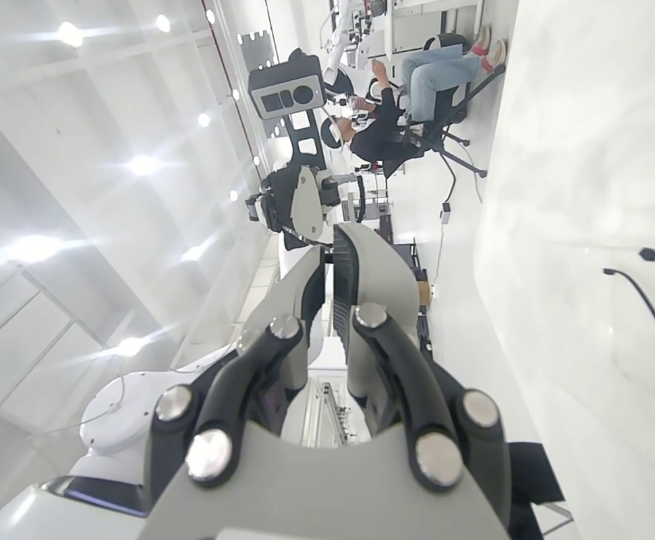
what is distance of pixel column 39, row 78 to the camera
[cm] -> ~304.6cm
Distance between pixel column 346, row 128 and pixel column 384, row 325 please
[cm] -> ~238.4cm
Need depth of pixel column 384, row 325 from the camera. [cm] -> ~8.5cm
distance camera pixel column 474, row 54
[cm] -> ~186.5cm
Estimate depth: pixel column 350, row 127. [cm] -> ~220.0cm
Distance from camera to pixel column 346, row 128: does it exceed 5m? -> no
